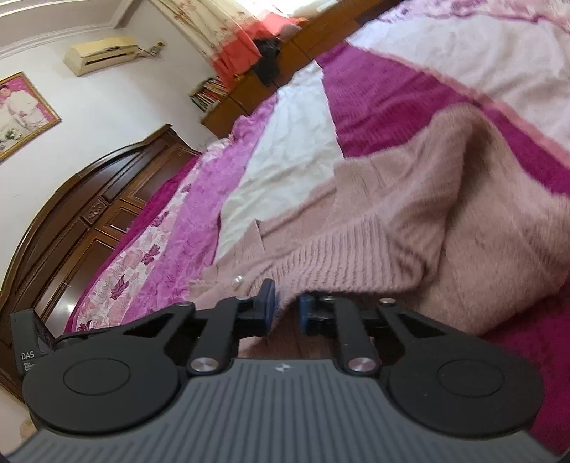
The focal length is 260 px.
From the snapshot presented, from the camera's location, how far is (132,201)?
1.36 meters

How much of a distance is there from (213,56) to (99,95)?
1.19 m

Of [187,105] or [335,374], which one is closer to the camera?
[335,374]

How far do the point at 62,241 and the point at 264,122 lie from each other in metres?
1.15

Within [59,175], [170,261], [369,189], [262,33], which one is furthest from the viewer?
[262,33]

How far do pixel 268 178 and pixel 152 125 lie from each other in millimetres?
1935

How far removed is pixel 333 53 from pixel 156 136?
1.46 metres

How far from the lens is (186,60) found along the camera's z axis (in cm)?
240.5

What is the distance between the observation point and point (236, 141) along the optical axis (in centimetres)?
130.7

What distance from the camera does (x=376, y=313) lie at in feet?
0.28

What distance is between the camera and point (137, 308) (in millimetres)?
630

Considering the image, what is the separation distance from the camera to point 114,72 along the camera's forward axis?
5.856 ft

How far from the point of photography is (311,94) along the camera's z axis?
73.9cm

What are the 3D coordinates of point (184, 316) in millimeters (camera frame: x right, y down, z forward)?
(-33, 31, 79)

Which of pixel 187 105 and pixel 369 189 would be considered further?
pixel 187 105

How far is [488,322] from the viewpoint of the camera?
0.304 feet

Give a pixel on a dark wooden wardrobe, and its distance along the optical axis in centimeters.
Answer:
(89, 228), 115.1 centimeters

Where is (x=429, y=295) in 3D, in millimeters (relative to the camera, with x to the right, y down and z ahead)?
(69, 35, 111)
